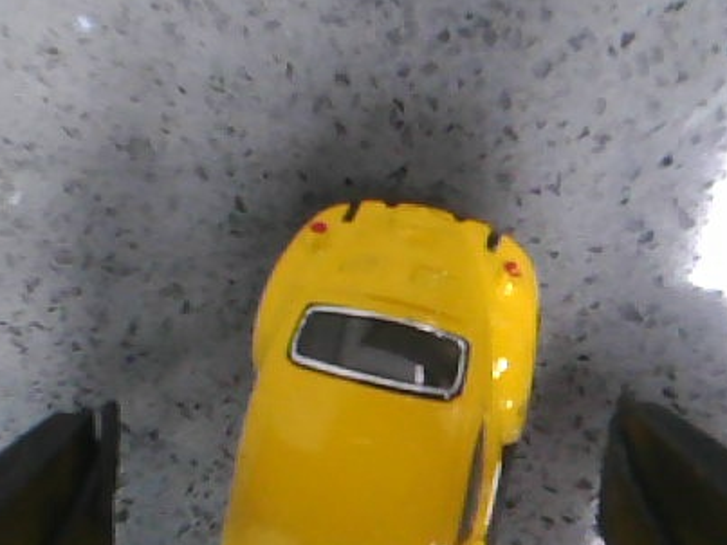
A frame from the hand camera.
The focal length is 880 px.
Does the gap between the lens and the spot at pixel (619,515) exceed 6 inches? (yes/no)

no

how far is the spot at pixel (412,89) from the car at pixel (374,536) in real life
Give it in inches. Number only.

3.1

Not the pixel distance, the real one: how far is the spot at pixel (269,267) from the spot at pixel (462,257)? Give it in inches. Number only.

1.8

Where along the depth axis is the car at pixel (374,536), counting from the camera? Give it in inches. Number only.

4.5

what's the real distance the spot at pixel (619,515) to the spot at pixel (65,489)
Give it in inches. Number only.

2.5

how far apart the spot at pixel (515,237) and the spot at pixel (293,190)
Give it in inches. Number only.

1.6

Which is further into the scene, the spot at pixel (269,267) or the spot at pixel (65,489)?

spot at pixel (269,267)

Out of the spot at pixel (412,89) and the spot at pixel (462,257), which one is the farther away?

spot at pixel (412,89)

